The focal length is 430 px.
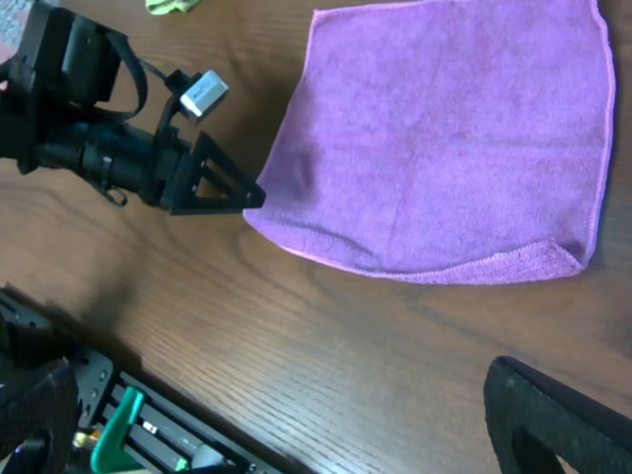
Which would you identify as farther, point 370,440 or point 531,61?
point 531,61

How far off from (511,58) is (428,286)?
21.7 centimetres

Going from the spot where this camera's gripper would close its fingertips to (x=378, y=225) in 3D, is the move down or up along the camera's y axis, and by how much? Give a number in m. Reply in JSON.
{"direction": "up", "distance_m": 0.044}

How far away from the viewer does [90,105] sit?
33.1 cm

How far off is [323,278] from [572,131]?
0.752ft

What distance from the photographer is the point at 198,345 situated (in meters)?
0.41

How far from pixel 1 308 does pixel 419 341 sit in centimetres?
53.7

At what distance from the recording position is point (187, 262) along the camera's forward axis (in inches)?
17.97

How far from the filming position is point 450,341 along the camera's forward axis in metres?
0.33

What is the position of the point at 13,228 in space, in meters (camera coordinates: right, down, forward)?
(-0.469, -0.013, 0.617)

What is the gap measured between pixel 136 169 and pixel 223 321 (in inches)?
6.58

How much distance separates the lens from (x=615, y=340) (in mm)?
293

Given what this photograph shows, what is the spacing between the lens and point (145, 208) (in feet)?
1.68

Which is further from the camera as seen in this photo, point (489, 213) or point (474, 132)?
point (474, 132)

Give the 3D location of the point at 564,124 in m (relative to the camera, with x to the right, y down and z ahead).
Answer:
(0.194, -0.089, 0.354)

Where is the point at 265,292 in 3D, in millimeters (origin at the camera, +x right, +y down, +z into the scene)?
(-49, 53, 405)

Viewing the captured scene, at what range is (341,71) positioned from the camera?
0.46 meters

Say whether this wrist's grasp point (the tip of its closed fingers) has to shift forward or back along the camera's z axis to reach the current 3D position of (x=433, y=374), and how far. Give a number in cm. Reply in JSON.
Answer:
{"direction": "forward", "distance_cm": 23.1}

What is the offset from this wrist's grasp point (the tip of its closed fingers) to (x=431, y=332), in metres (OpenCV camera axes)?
(0.096, 0.039, 0.242)

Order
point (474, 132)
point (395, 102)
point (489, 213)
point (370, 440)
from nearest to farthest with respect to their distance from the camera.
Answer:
point (370, 440)
point (489, 213)
point (474, 132)
point (395, 102)

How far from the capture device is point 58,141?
12.68 inches

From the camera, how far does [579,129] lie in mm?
347

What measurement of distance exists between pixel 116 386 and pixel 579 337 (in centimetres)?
40.0

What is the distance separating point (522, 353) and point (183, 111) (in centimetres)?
32.9

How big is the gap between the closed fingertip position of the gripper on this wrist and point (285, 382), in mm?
287

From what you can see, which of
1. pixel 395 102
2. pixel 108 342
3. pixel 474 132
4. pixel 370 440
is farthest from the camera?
pixel 108 342

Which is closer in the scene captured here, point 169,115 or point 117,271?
point 169,115
